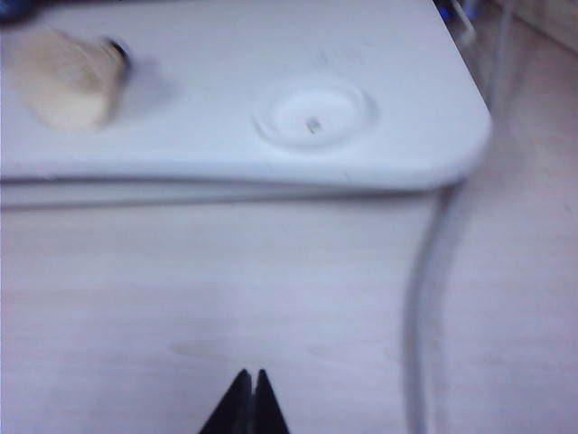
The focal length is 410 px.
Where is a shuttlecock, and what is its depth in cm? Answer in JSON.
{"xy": [66, 81], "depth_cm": 28.5}
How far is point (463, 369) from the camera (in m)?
0.21
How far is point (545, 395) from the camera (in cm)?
19.5
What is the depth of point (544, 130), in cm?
32.3
